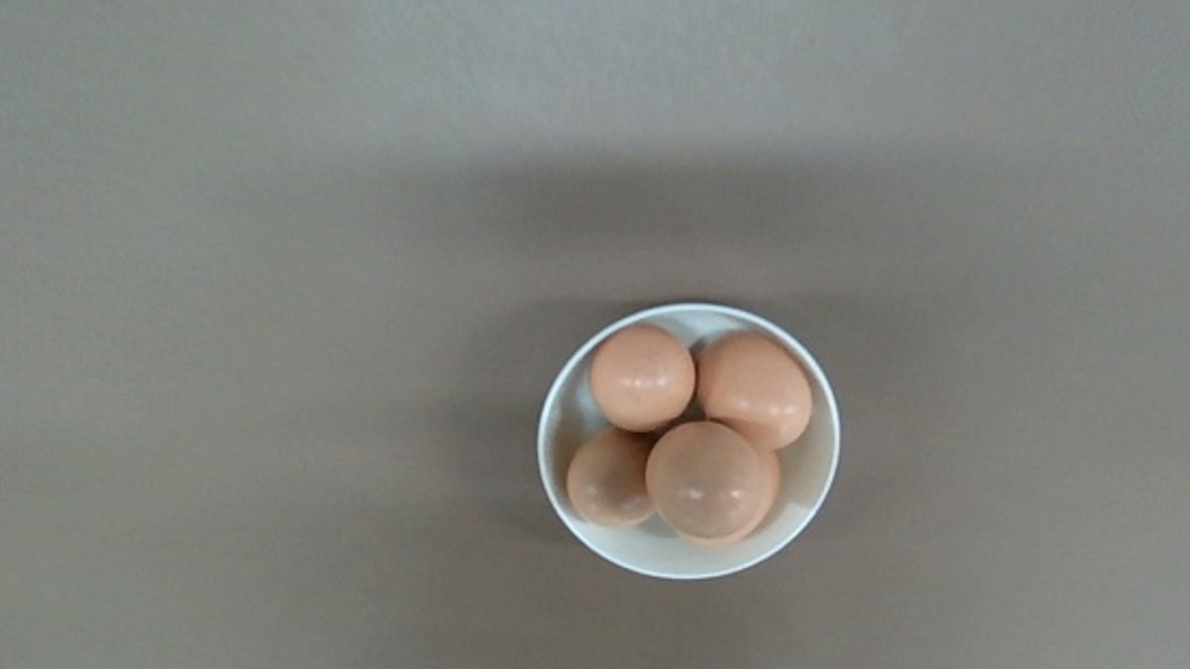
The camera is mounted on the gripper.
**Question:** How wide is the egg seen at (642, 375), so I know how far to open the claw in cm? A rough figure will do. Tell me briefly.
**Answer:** Roughly 4 centimeters.

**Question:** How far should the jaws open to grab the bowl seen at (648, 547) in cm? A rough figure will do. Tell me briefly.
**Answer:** Looks like 12 centimeters.

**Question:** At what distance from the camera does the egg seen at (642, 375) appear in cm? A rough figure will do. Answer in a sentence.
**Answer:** It's roughly 31 centimeters from the lens.

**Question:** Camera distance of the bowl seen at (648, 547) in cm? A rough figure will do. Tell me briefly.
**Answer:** 36 centimeters or so.

